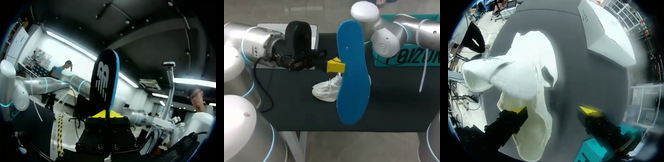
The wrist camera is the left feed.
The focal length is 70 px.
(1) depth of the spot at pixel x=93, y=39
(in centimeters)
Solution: 275.1 cm.
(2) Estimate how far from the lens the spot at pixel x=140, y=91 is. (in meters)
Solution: 4.512 m.
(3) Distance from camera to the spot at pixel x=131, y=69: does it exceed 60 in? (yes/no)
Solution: Yes.
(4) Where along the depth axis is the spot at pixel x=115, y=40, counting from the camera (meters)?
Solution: 2.134 m.
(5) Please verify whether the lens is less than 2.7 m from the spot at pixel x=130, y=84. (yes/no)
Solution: No.
